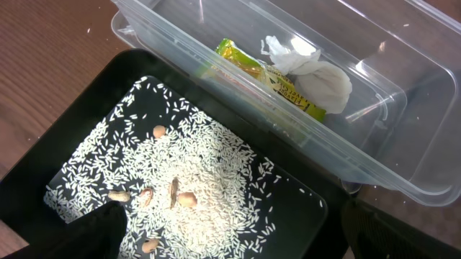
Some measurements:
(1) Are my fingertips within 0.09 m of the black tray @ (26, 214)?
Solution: no
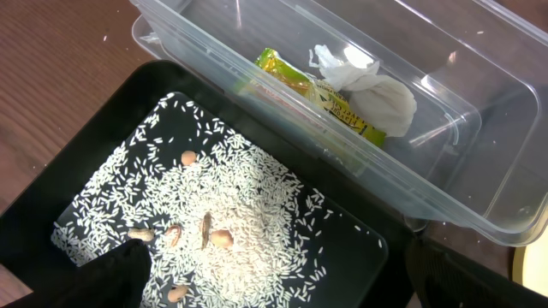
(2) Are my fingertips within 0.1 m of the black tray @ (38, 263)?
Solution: no
